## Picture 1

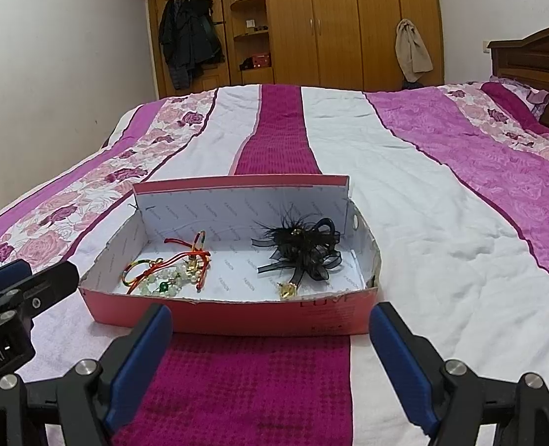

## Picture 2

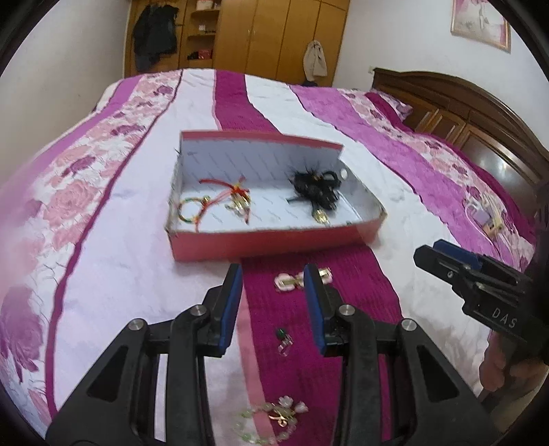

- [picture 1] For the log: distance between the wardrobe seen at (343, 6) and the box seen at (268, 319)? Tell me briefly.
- ~273.1 cm
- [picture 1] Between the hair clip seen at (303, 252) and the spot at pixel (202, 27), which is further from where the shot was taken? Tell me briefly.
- Looks like the spot at pixel (202, 27).
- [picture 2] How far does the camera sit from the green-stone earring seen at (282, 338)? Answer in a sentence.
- The green-stone earring seen at (282, 338) sits about 16.0 cm away.
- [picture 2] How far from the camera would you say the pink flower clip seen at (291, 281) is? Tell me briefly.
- Approximately 20.5 cm.
